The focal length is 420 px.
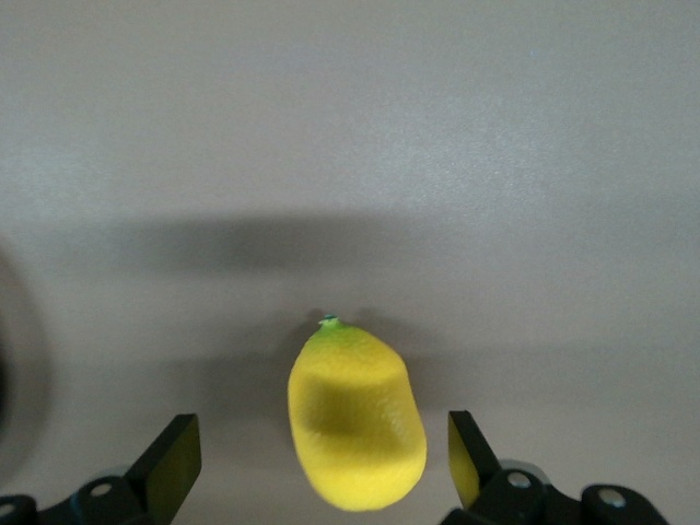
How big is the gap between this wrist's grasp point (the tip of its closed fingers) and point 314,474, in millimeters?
34

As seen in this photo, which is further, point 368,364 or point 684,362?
point 684,362

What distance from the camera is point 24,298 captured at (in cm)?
23.1

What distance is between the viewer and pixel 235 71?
8.23 inches

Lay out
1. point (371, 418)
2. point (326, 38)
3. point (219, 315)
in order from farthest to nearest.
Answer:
point (219, 315)
point (326, 38)
point (371, 418)

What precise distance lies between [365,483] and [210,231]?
14.2cm

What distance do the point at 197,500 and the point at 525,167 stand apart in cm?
25.7

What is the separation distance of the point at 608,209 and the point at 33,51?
0.300 metres

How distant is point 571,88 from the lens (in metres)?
0.203

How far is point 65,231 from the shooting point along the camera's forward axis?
0.737 feet

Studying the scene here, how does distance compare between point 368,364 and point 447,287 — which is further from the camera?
point 447,287

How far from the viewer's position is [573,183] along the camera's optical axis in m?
0.209

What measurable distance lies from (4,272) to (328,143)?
0.626 ft

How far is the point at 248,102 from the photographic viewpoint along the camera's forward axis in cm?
21.1

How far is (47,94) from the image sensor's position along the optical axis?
21.5 centimetres

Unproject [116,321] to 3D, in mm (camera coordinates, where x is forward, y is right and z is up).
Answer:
(231, -129, -31)

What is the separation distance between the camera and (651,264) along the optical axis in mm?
213

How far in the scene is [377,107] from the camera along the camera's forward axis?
20.8cm

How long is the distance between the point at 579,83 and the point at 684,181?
0.071 m

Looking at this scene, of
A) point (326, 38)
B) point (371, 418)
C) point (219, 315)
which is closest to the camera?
point (371, 418)

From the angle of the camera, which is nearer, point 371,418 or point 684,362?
point 371,418

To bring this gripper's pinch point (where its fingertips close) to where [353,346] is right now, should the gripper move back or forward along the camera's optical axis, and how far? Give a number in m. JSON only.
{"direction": "forward", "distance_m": 0.028}

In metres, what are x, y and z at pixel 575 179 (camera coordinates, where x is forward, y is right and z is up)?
(0.209, 0.111, 0.042)

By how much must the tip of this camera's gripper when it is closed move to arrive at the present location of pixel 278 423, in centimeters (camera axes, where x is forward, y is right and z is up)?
(7.1, -3.0, -2.9)

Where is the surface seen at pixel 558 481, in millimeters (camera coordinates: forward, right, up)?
(232, 114, -120)

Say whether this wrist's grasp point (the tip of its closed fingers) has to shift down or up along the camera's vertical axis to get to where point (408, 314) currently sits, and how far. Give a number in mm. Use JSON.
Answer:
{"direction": "up", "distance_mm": 33}

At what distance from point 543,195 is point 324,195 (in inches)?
4.32
